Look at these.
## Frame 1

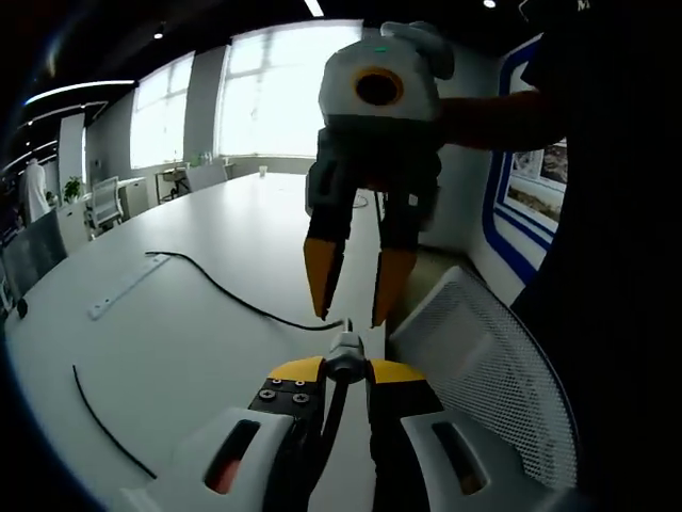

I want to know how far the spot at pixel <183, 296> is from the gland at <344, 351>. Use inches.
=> 16.4 inches
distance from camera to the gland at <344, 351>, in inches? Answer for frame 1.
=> 4.5 inches
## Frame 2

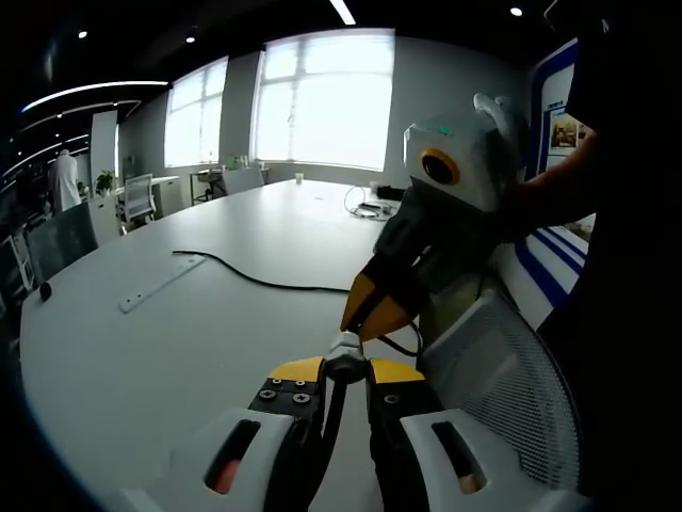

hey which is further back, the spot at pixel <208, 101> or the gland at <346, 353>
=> The spot at pixel <208, 101>
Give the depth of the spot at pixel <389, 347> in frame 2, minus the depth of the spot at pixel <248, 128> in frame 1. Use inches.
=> -75.9 inches
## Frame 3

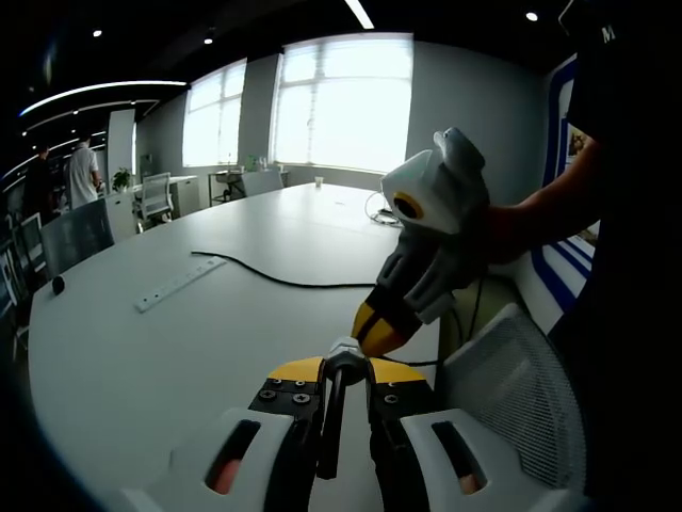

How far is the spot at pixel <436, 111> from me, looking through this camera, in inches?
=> 72.0 inches
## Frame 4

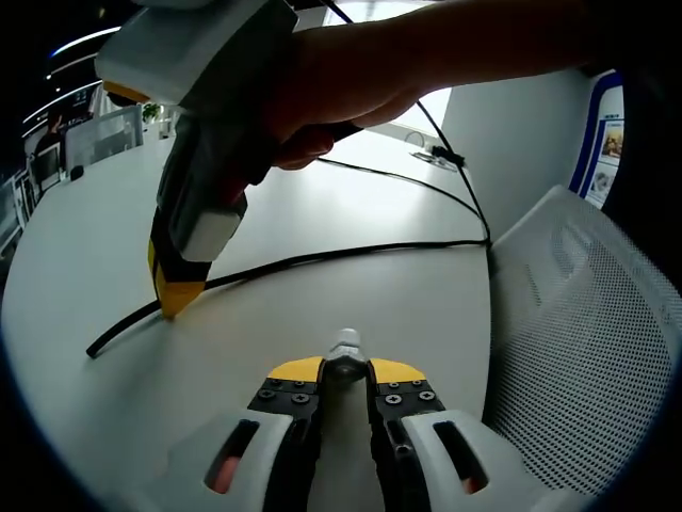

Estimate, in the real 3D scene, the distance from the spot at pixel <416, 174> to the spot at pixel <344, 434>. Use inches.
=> 25.3 inches
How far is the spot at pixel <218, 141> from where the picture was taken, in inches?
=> 2.4 inches
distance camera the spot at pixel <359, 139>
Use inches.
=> 42.3 inches
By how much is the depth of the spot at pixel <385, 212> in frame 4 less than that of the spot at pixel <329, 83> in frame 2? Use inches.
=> 69.1 inches
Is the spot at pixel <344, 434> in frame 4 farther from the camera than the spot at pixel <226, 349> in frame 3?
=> No
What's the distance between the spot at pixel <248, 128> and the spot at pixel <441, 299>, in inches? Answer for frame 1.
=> 115.2 inches
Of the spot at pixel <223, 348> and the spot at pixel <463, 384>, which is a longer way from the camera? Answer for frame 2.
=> The spot at pixel <223, 348>
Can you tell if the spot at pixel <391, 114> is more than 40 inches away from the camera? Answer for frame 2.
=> Yes
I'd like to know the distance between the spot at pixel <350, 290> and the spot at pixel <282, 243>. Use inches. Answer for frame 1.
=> 10.7 inches
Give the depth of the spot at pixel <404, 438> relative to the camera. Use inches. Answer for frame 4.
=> 1.9 inches
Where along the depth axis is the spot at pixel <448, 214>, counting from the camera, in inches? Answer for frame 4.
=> 15.1 inches
